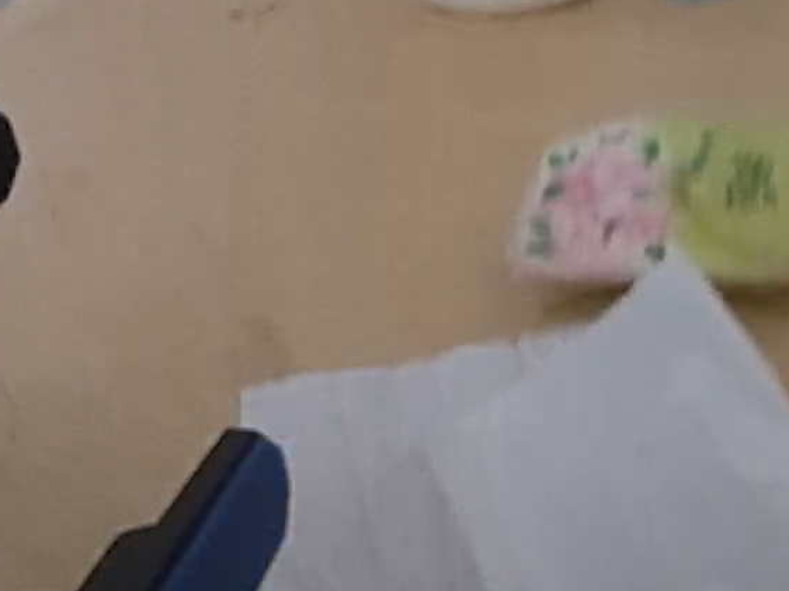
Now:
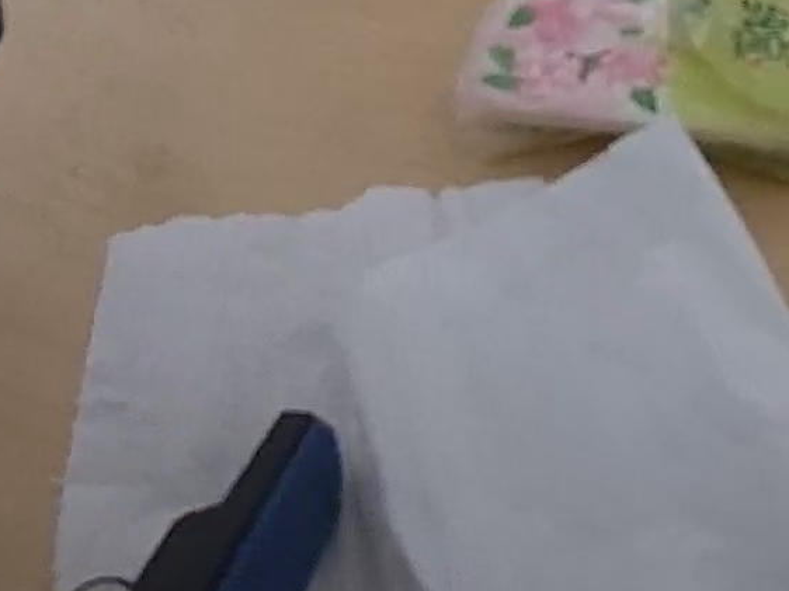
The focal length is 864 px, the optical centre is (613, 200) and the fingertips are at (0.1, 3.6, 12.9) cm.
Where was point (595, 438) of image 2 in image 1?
[630, 530]
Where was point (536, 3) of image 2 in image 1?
[565, 175]
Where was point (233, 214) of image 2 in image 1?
[341, 369]
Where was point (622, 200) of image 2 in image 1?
[650, 328]
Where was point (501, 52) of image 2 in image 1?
[539, 224]
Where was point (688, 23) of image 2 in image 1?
[689, 181]
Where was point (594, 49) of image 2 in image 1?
[613, 213]
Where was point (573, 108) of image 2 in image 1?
[598, 269]
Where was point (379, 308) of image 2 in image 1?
[470, 438]
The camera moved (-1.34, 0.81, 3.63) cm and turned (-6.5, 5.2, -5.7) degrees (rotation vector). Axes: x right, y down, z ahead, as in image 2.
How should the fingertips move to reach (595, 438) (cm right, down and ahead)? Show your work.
Same point in image 1: (630, 530)
Lens distortion: noticeable, but triangulation still works here
With the camera's turn undone = (630, 530) rotated by (6.5, -5.2, 5.7) degrees = (525, 419)
Parallax in x = 525 - 595 = -70 px
Pixels from centre = 525 - 613 = -88 px
Depth = (focal length * move right - pixels from centre * move ahead) / parallax = (864 * (-1.34) - (-88) * 3.63) / (-70) = (-1157.76 - (-319.44)) / (-70) = -838.32 / (-70) = 12.0 cm
Right of the camera = (x - centre x) * depth / focal length = (595 - 613) * 12.0 / 864 = -0.2 cm
Down from the camera = (y - centre y) * depth / focal length = (438 - 200) * 12.0 / 864 = 3.3 cm
Offset = (right, down, depth) - fingertips = (-0.2, 3.3, 12.0) - (0.1, 3.6, 12.9) = (-0.3, -0.3, -0.9) cm
If I closed now, would that point be between the fingertips? yes
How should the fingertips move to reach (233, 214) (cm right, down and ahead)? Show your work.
Same point in image 1: (341, 369)
Lens distortion: too large to triangulate
Estimated depth ≈ 15.7 cm
Right of the camera ≈ -7.4 cm
Down from the camera ≈ 0.3 cm
Offset = (right, down, depth) - fingertips = (-7.4, 0.3, 15.7) - (0.1, 3.6, 12.9) = (-7.5, -3.3, 2.8) cm
If I closed now, would that point be between the fingertips? no
